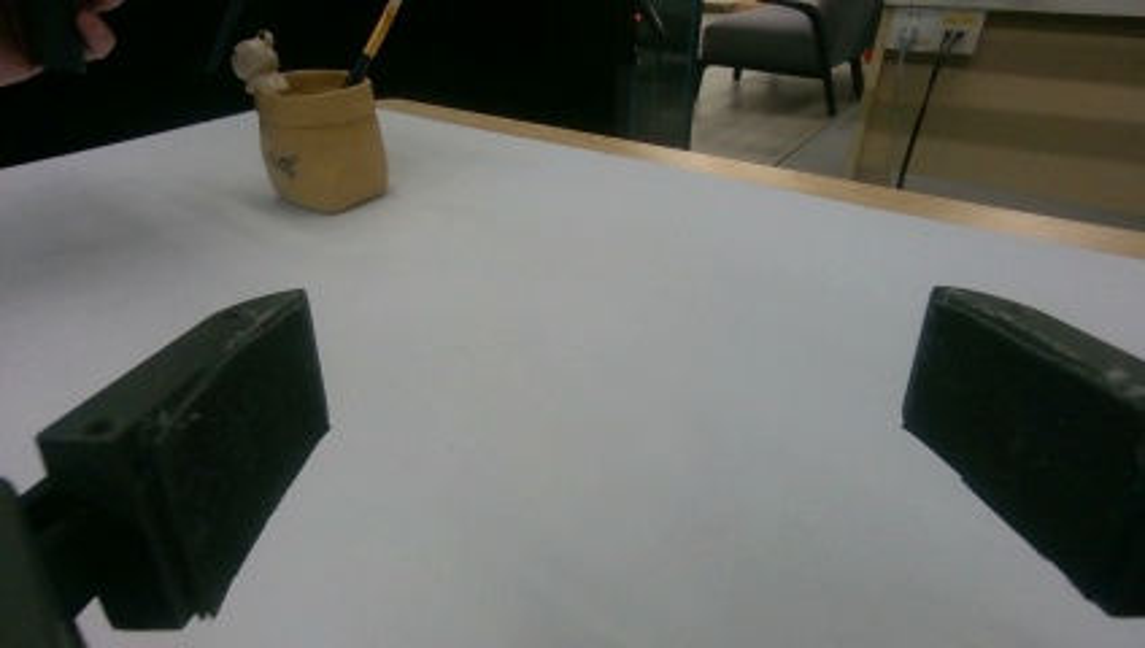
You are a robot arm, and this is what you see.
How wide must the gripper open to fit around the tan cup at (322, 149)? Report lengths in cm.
7.7
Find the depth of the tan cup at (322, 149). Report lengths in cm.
36.8
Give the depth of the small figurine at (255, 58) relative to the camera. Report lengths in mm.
358
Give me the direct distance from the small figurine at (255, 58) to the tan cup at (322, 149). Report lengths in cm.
6.7
